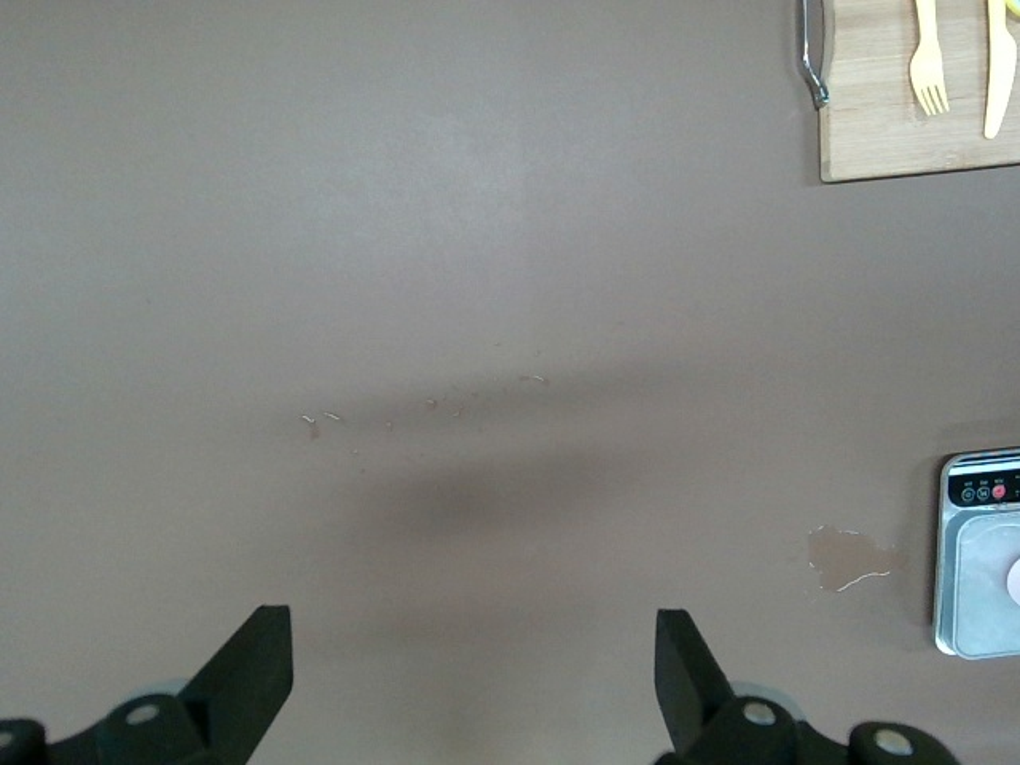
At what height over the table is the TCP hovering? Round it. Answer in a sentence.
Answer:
The tool tip's height over the table is 38 centimeters.
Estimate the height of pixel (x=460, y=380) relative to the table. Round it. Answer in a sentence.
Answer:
Pixel (x=460, y=380) is 0 centimeters above the table.
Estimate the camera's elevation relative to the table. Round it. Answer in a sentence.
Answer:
The camera is 53 centimeters above the table.
